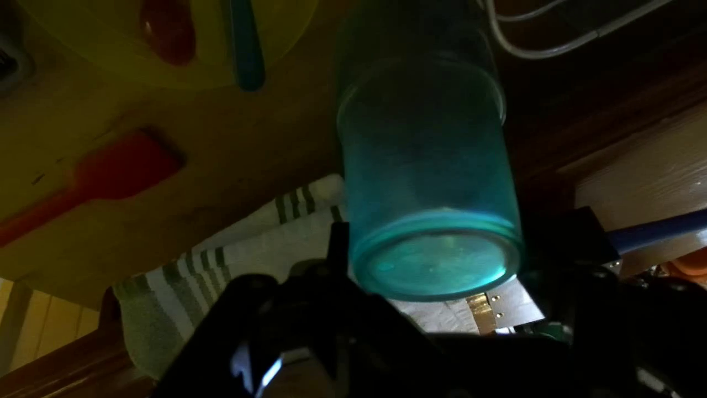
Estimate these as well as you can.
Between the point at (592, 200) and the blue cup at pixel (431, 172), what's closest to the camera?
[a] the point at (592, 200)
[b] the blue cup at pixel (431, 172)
[b]
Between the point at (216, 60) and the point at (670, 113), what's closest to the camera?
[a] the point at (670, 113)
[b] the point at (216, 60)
[a]
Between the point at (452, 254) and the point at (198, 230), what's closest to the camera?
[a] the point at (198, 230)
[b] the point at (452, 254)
[b]
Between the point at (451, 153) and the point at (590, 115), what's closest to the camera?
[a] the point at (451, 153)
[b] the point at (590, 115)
[a]
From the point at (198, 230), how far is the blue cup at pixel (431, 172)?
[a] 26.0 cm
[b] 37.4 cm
[b]
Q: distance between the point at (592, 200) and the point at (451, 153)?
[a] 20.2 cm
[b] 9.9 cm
[a]
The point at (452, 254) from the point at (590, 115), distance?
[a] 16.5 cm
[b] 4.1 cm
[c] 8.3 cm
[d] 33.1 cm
[a]
